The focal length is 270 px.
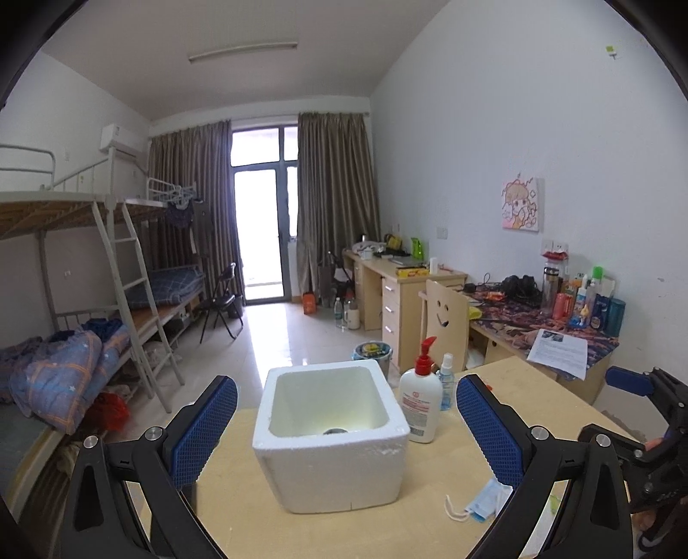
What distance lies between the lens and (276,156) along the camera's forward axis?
10.782ft

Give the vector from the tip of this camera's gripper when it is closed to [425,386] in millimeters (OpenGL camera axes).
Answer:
(124, -100, -254)

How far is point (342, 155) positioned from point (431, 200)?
1.765 metres

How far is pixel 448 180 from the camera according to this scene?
73.27 inches

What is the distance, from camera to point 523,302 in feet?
3.594

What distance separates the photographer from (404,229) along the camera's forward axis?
282.3cm

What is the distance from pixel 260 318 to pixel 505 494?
10.418ft

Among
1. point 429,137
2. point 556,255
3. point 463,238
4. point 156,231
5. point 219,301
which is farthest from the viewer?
point 156,231

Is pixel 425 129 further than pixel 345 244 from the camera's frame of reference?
No

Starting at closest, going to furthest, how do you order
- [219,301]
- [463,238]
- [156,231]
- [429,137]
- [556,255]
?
[556,255] < [463,238] < [429,137] < [219,301] < [156,231]

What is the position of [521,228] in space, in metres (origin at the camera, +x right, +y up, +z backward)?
(0.986, 0.397, -1.212)

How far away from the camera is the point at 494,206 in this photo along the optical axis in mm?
1415

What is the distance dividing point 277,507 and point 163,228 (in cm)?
388.4

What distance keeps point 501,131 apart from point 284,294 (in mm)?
3333

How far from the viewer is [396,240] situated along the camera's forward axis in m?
2.856

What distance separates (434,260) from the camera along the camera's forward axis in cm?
186.0

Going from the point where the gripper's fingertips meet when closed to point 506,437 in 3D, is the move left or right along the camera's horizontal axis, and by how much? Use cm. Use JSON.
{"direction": "right", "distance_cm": 5.3}

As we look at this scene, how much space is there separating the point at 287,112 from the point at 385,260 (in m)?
2.634

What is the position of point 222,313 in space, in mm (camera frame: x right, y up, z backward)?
(-1578, -180, -3143)

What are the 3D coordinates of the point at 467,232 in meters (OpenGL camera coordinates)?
(0.883, 0.485, -1.739)

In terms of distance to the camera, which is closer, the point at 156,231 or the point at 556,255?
the point at 556,255

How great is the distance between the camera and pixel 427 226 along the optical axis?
232.6 cm

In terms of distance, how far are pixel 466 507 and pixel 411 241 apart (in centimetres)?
263.5

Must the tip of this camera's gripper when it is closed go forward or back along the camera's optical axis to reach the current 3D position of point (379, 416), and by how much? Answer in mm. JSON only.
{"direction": "forward", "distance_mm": 206}

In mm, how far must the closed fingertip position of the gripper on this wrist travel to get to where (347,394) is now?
301

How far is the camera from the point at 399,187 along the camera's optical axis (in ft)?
9.155

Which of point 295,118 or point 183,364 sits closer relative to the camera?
point 183,364
